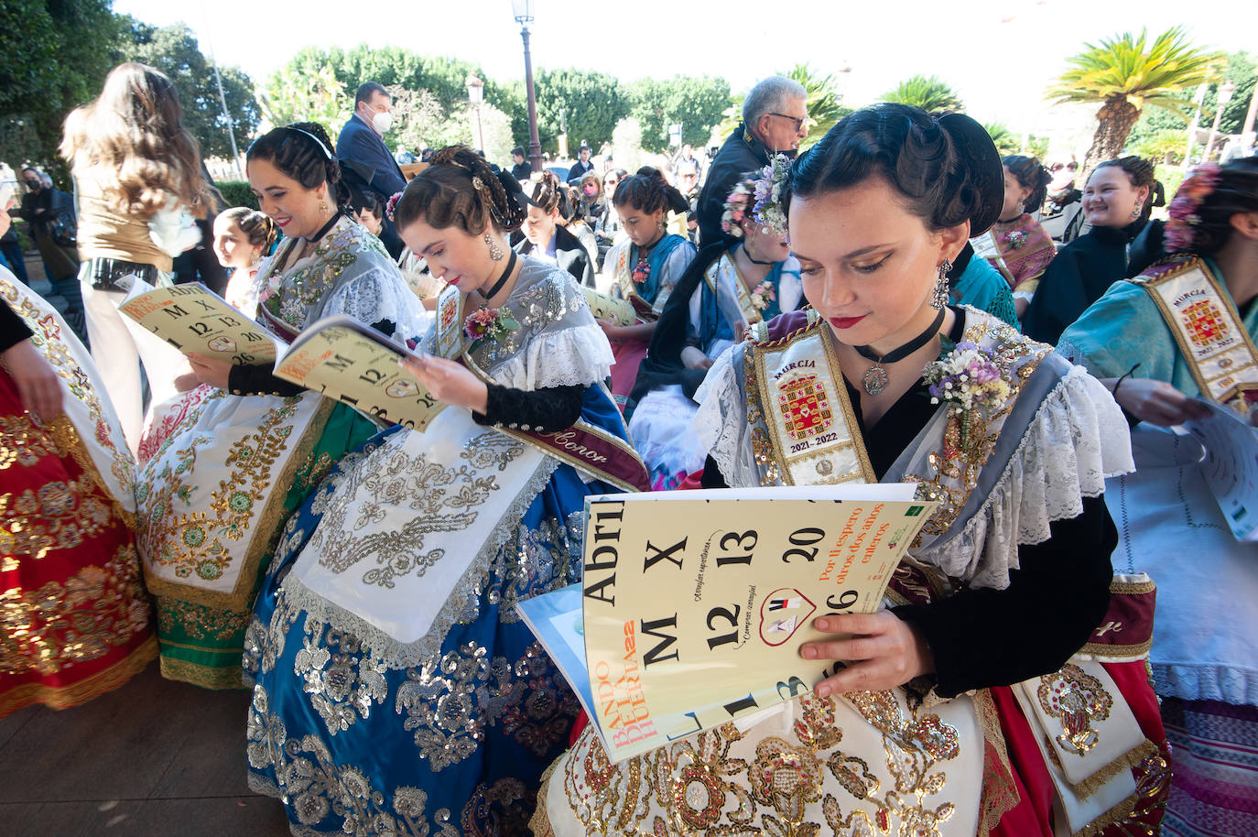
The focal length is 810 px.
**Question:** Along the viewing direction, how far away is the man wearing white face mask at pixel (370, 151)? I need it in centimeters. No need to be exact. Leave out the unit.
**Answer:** 341

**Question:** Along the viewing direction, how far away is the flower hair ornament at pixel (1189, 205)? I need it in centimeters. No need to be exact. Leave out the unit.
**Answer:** 114

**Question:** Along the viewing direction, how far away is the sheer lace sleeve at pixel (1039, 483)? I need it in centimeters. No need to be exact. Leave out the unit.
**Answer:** 77

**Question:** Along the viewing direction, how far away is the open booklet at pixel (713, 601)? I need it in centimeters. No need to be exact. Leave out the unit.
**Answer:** 67

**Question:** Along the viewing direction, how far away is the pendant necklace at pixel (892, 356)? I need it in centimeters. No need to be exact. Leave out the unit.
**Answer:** 87

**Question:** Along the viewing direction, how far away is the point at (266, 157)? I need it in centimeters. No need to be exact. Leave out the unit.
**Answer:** 144

